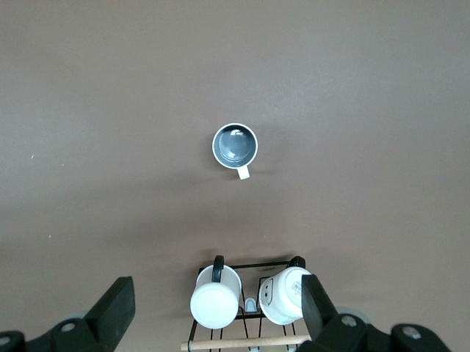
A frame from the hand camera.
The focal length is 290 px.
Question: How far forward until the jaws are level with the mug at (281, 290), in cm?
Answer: 32.5

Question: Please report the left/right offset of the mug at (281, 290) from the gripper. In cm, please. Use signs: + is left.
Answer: -9.4

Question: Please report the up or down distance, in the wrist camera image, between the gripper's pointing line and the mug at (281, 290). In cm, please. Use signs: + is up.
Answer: -18.2

